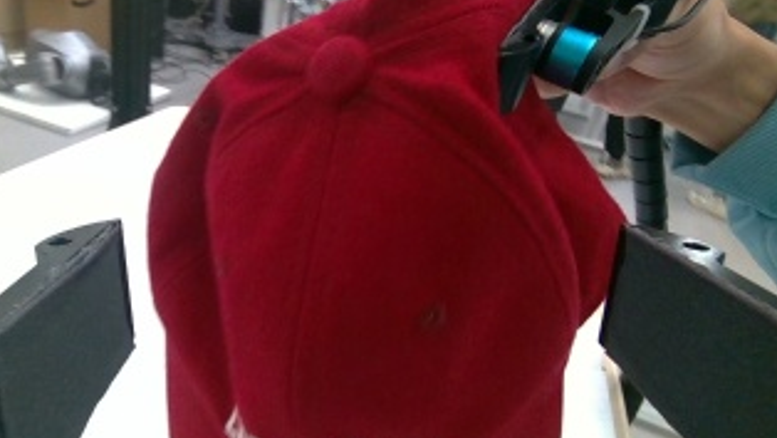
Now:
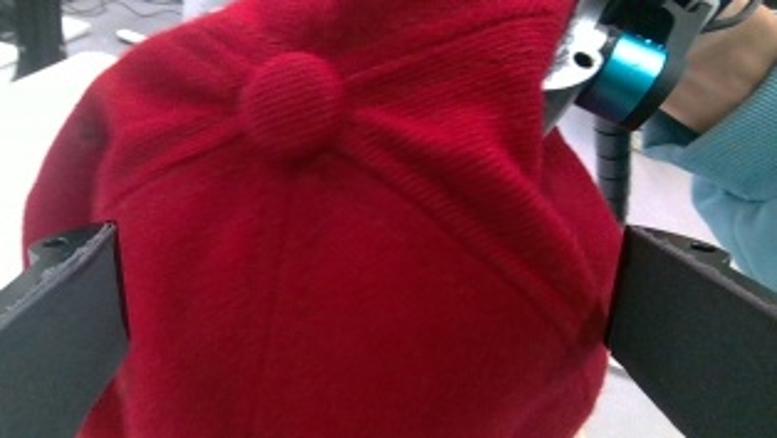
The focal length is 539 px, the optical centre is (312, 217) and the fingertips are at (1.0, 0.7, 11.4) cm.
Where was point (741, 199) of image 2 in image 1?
[771, 218]
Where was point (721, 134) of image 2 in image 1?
[737, 152]
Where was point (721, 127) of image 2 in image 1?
[737, 145]
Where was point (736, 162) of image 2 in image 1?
[757, 179]
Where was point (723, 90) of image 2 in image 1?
[733, 111]
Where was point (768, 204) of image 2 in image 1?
out of view
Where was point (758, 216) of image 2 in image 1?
out of view
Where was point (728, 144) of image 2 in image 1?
[746, 162]
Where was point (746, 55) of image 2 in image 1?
[751, 80]
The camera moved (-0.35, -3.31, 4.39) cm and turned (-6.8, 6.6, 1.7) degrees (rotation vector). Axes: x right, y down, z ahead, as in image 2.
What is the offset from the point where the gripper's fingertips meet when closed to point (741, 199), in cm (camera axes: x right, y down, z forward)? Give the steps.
Same point in image 1: (771, 218)
Lens distortion: small
Corrected for the turn = (771, 218) rotated by (6.8, -6.6, -1.7) degrees = (675, 145)
Shift in x = 675 - 741 = -66 px
Pixels from centre = 675 - 312 = 363 px
Depth = (focal length · move right - pixels from centre · move ahead) / shift = (539 · (-0.35) - 363 · 4.39) / (-66) = (-188.65 - 1593.57) / (-66) = -1782.22 / (-66) = 27.0 cm
Right of the camera ≈ 21.7 cm
Down from the camera ≈ -0.9 cm
From the fingertips = (right, down, depth) - fingertips = (21.7, -0.9, 27.0) - (1.0, 0.7, 11.4) = (20.7, -1.6, 15.6) cm
Would the fingertips close on that exact spot? no
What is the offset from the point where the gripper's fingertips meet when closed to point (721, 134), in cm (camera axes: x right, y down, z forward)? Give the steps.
Same point in image 1: (737, 152)
Lens distortion: small
Corrected for the turn = (737, 152) rotated by (6.8, -6.6, -1.7) degrees = (649, 82)
Shift in x = 649 - 721 = -72 px
Pixels from centre = 649 - 312 = 337 px
Depth = (focal length · move right - pixels from centre · move ahead) / shift = (539 · (-0.35) - 337 · 4.39) / (-72) = (-188.65 - 1479.43) / (-72) = -1668.08 / (-72) = 23.2 cm
Right of the camera ≈ 17.8 cm
Down from the camera ≈ -3.6 cm
From the fingertips = (right, down, depth) - fingertips = (17.8, -3.6, 23.2) - (1.0, 0.7, 11.4) = (16.8, -4.3, 11.8) cm
Would the fingertips close on that exact spot? no
